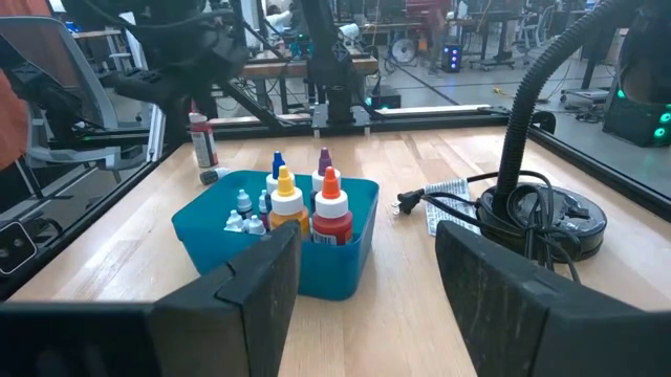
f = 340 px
**Horizontally speaking, is the teal tray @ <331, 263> right of the tool tip?
A) No B) Yes**
A

**How far is the teal tray beyond where the jaws currently end, along the gripper axis?
A) 272 millimeters B) 143 millimeters**
B

**Along the tool's pointing axis, how far past the tip is the red-capped bottle @ <331, 219>?
A) 651 millimeters B) 150 millimeters C) 245 millimeters D) 399 millimeters**
B

**Along the line the hand is pointing, how far ahead of the fingertips does the orange-capped bottle @ <289, 209> lie?
A) 162 millimeters B) 81 millimeters C) 323 millimeters D) 645 millimeters**
A

**The teal tray: does the gripper go up or down in its camera picture to point straight at it?
A) up B) down**
B

**For alignment with the orange-capped bottle @ <289, 209>, would you move the gripper left or right?
A) right B) left**
B

